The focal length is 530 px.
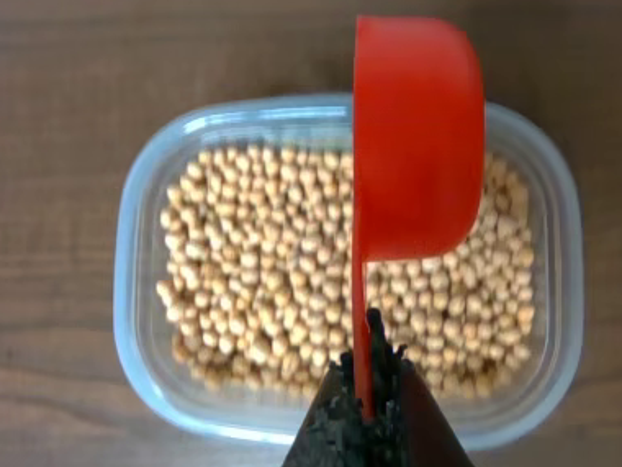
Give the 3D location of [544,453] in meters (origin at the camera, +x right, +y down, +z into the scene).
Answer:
(0.104, 0.098, 0.229)

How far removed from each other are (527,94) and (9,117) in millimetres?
266

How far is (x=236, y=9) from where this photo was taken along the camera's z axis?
0.271 meters

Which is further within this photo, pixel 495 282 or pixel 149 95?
pixel 149 95

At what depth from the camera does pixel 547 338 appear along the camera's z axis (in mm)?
175

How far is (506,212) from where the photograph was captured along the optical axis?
191mm

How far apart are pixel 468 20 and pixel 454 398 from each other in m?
0.175

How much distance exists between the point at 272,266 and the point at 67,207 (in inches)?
5.35

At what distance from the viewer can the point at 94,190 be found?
279mm

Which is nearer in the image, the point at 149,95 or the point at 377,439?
the point at 377,439

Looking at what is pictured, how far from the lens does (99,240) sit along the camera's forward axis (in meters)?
0.277

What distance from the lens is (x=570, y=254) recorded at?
0.169 metres

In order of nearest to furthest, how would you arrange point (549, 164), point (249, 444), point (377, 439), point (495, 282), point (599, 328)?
point (377, 439) → point (549, 164) → point (495, 282) → point (599, 328) → point (249, 444)

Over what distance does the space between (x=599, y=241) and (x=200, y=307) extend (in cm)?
17.6

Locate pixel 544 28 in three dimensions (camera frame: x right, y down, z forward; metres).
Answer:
(0.111, -0.097, 0.241)

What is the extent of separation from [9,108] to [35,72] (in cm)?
2.4

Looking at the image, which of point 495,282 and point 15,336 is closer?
point 495,282

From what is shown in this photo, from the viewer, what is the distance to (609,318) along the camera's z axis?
0.227 metres

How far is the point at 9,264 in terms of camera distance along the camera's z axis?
285mm

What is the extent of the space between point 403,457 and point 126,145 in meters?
0.249

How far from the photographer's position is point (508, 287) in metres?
0.188

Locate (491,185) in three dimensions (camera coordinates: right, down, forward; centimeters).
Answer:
(6.7, -1.8, 19.1)

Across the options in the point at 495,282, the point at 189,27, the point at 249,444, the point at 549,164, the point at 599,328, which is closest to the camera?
the point at 549,164
